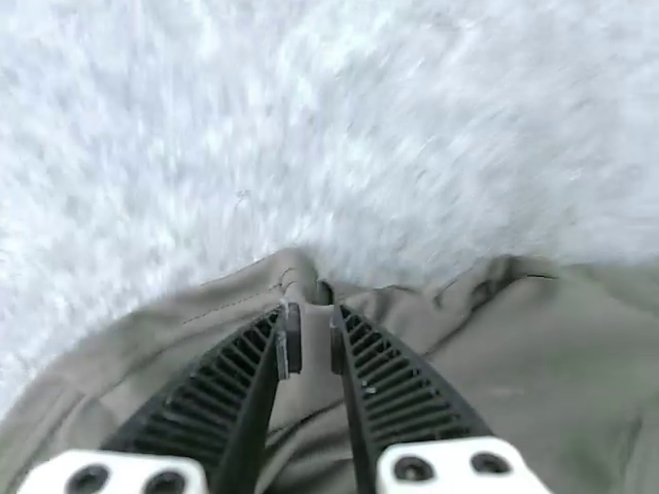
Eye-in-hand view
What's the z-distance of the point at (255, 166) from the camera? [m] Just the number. 0.177
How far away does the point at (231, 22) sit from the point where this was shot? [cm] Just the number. 16.7
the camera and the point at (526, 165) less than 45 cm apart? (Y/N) Y.
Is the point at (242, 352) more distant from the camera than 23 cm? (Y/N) N.
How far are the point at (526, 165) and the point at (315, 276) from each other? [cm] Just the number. 9.6
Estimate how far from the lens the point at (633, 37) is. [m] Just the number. 0.184
